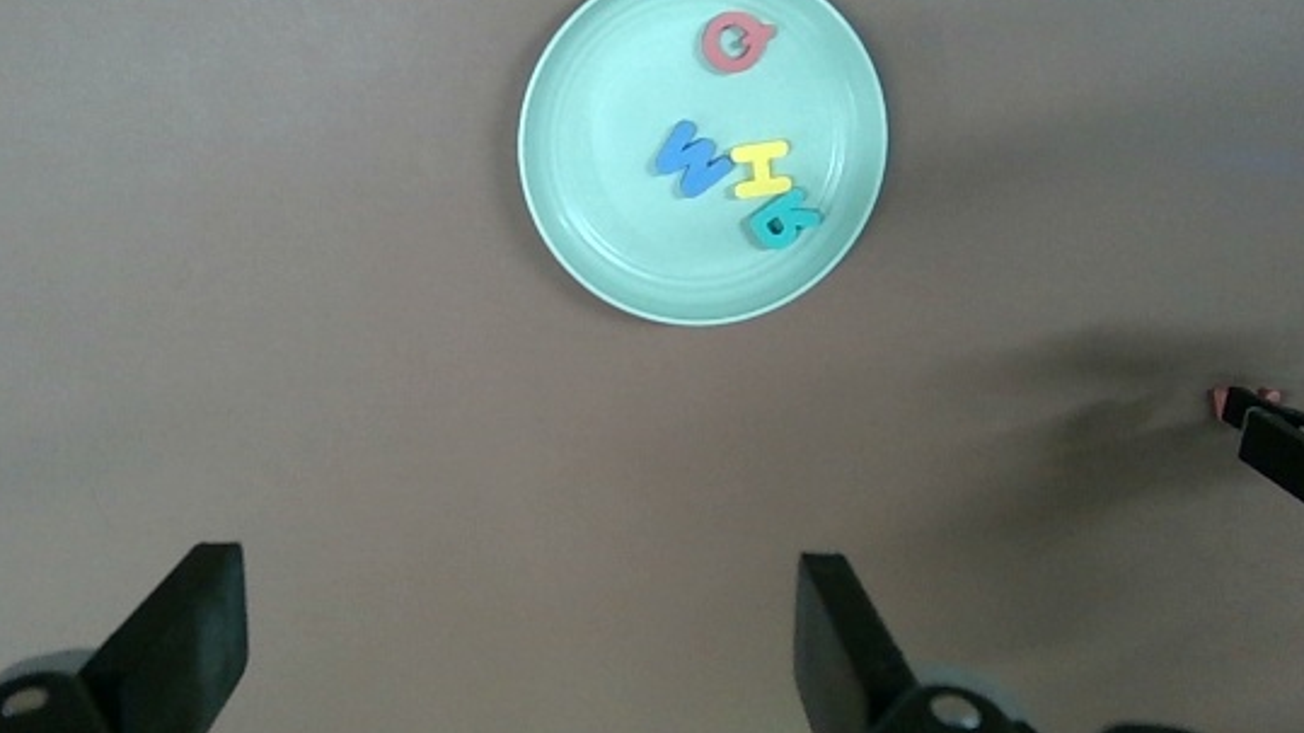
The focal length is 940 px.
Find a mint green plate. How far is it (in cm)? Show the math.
Location: (625, 71)
Edge pixels: (518, 140), (886, 140)
Size in pixels = 886 − 518 = 368 px
Actual size ≈ 19.8 cm
Depth = focal length × actual size / size in pixels = 940 × 19.8 / 368 = 50.6 cm
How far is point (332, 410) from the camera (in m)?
0.569
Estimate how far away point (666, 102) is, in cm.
52.1
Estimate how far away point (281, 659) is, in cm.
61.0
